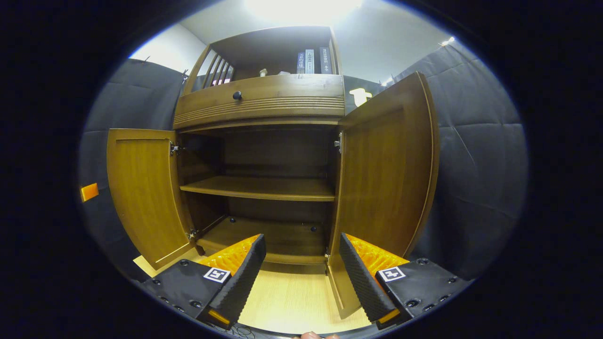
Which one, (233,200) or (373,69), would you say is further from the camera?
(373,69)

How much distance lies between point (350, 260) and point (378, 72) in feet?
5.178

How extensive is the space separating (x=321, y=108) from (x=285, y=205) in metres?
0.562

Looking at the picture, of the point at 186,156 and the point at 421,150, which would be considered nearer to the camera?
the point at 421,150

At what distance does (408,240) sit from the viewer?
99 millimetres

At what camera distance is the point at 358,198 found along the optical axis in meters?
0.237

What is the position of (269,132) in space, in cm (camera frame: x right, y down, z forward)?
(-15.2, -21.7, 66.7)

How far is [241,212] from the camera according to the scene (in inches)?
29.73

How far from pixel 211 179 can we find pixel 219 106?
35.2 centimetres

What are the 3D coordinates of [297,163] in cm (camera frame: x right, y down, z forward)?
(-2.1, -5.0, 68.8)

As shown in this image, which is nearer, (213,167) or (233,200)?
(213,167)

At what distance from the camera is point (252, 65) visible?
2.084ft

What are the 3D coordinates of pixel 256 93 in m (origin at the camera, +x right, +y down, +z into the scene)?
(-0.121, -0.238, 0.335)

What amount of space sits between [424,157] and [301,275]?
1.920 feet

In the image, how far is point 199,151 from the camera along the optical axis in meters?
0.502

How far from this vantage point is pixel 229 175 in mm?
653

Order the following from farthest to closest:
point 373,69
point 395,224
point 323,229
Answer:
point 373,69, point 323,229, point 395,224

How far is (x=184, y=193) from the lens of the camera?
425 millimetres

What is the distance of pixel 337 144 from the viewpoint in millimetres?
344

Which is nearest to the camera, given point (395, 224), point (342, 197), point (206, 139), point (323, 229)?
point (395, 224)

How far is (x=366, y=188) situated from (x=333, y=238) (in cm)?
23.7

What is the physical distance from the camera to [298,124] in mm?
361

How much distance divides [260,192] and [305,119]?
0.825 feet
